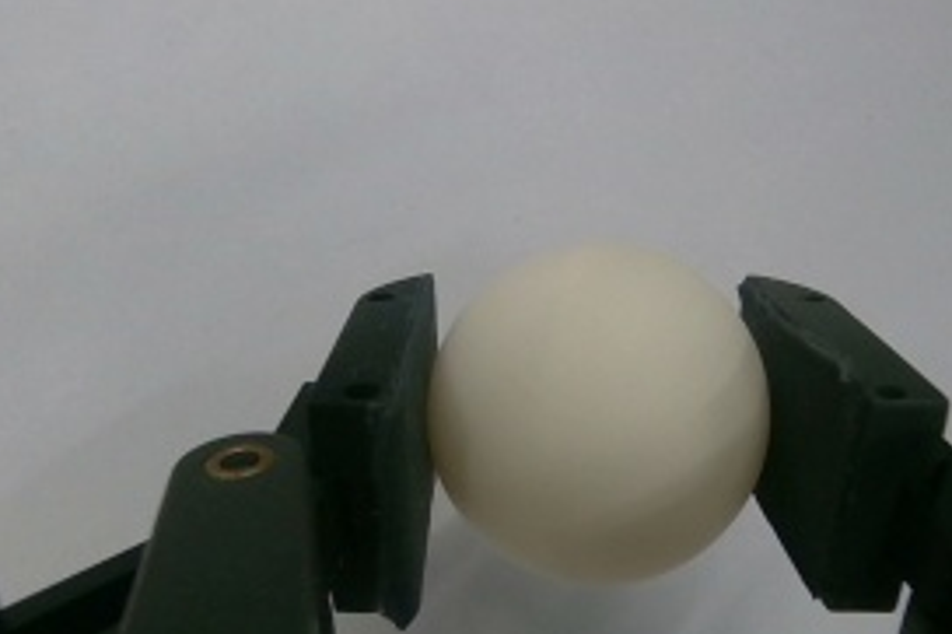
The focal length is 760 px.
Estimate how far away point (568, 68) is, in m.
0.186
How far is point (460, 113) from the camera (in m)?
0.173
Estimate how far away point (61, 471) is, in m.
0.122
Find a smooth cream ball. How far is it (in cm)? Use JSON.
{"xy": [596, 380], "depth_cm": 8.5}
